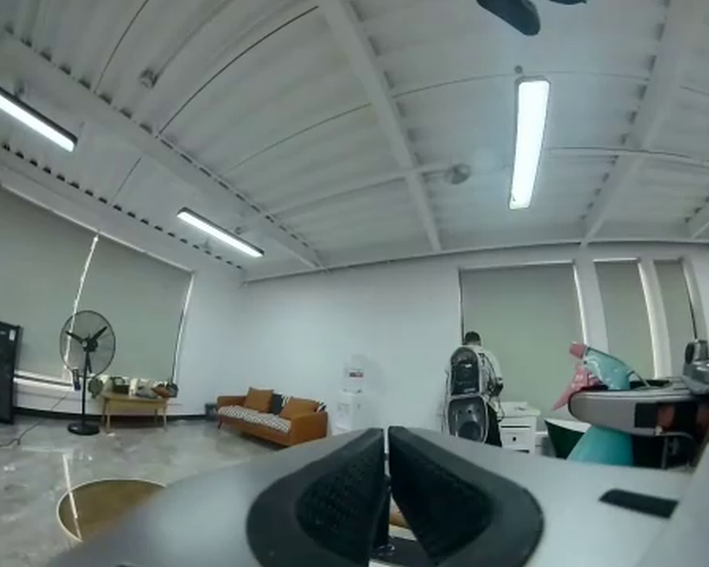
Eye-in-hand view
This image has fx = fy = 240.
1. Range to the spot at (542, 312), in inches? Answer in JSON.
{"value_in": 91.1}
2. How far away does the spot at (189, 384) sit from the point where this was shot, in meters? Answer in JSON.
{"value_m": 3.302}
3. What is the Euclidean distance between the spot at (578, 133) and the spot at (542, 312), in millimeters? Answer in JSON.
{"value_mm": 1956}
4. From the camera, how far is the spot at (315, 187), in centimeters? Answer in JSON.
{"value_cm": 231.8}
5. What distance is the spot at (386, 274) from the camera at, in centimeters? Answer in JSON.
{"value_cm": 329.8}
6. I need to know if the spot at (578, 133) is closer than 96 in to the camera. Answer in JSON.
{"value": true}
